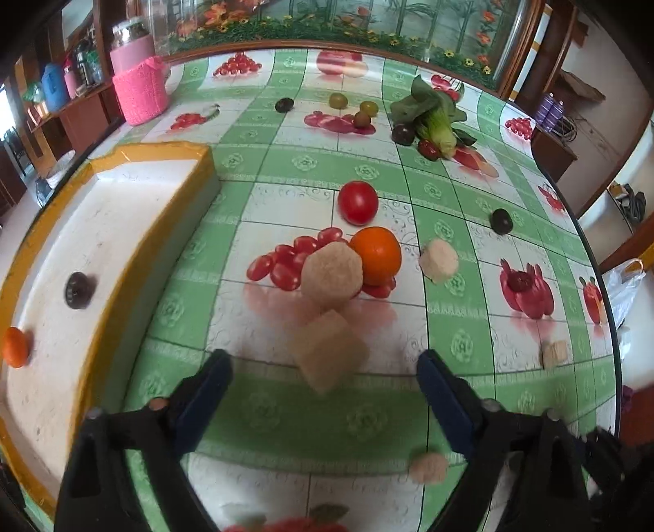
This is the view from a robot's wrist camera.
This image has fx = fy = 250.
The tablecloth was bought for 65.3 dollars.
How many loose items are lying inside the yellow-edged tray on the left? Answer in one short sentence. There are two items in the tray.
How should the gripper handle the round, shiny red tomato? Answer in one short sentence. Grip it gently around its sides so it doesn't get squashed.
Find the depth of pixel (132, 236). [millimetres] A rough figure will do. 156 millimetres
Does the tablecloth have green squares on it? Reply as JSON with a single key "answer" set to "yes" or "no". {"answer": "yes"}
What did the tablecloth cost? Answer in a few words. 65.3 dollars
